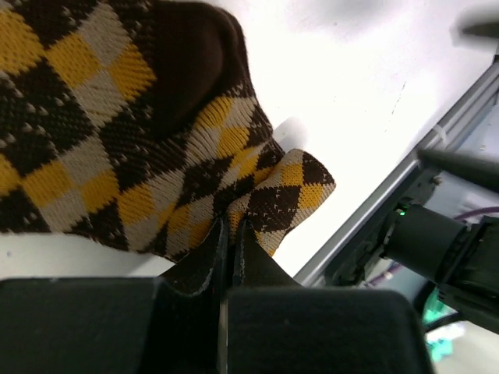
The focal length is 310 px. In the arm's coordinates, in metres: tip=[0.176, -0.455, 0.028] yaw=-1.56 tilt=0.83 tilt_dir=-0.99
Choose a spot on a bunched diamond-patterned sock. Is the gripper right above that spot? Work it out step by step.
Bunched diamond-patterned sock: pixel (117, 140)
Where the gripper would land: (216, 212)
Error right in the picture ~ -0.047 m
Error up in the picture ~ 0.052 m
Picture right, in the arm's axes = (cos(yaw), sin(yaw)) = (cos(-1.56), sin(-1.56)) = (0.011, -1.000)
Picture up, in the arm's axes = (-sin(yaw), cos(yaw)) = (1.000, 0.011)
Move = error right * picture right + error up * picture up = -0.047 * (0.011, -1.000) + 0.052 * (1.000, 0.011) = (0.051, 0.048) m
Goal = tip + move = (0.176, -0.455) + (0.051, 0.048) = (0.227, -0.407) m
Distance to move = sqrt(0.051**2 + 0.048**2) = 0.070 m
Lined up (within 0.02 m)? 0.070 >= 0.02, so no
